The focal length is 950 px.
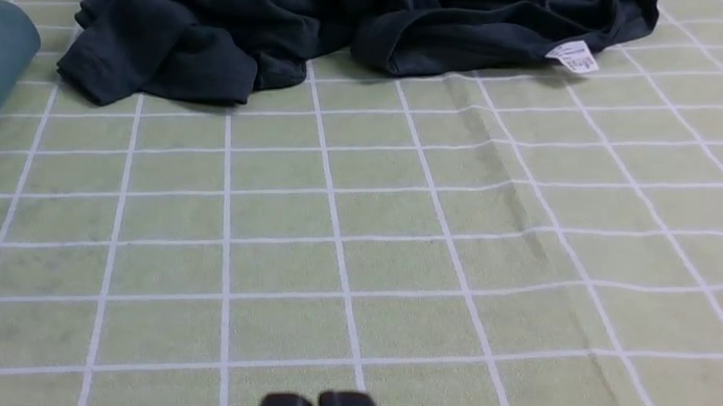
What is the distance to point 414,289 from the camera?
357 millimetres

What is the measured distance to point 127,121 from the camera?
45.6cm

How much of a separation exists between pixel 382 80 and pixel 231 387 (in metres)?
0.236

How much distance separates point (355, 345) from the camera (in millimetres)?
330

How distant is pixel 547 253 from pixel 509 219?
0.025 m

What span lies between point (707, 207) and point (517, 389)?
14.6 centimetres

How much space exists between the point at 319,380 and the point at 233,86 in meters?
0.198

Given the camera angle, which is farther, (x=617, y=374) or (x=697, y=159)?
(x=697, y=159)

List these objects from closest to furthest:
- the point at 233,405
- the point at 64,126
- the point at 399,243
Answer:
1. the point at 233,405
2. the point at 399,243
3. the point at 64,126

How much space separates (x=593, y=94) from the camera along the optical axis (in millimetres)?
496

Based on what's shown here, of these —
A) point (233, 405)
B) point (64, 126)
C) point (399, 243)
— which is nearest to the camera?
point (233, 405)

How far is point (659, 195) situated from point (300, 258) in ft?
0.526

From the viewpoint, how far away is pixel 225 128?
453 millimetres

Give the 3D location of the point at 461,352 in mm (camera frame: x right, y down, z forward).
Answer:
(34, 51, 329)

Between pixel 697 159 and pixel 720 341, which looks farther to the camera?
pixel 697 159

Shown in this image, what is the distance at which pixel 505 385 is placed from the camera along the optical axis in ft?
1.041

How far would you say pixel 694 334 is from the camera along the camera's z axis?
34.3cm

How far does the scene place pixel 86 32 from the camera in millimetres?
484

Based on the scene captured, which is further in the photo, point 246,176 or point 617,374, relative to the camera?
point 246,176

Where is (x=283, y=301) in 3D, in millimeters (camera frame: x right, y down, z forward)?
(-29, 36, 348)

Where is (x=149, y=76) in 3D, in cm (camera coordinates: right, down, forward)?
(-10.8, -6.5, 48.0)

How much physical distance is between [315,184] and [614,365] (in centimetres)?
15.1

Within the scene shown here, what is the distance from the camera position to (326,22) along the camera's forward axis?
0.521m
